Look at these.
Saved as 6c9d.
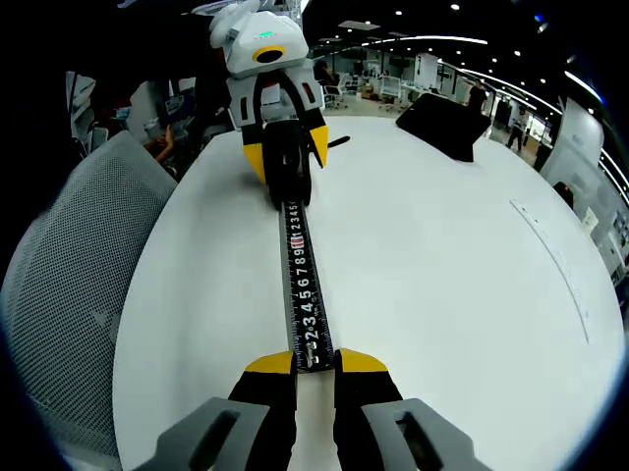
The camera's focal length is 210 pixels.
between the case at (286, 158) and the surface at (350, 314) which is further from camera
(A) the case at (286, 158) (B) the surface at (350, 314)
A
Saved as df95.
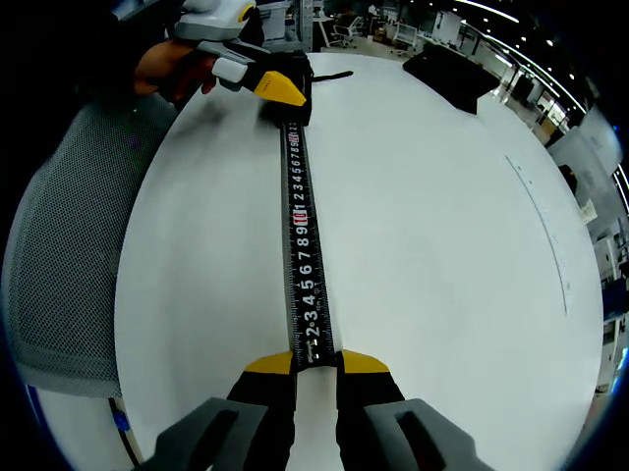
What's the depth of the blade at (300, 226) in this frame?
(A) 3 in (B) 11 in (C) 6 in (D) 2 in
C
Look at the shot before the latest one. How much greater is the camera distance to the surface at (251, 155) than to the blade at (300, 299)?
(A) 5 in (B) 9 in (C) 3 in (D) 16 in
C
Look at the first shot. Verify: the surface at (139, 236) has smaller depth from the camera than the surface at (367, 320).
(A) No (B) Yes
A
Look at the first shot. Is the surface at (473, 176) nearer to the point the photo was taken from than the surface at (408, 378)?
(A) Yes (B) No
B
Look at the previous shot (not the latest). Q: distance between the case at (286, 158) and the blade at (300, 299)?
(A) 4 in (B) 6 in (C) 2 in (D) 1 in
B
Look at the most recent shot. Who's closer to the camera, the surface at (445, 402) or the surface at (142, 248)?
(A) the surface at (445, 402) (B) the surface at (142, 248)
A
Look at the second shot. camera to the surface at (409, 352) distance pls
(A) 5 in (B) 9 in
A
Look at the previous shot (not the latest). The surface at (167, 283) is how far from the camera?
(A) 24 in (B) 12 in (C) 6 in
C
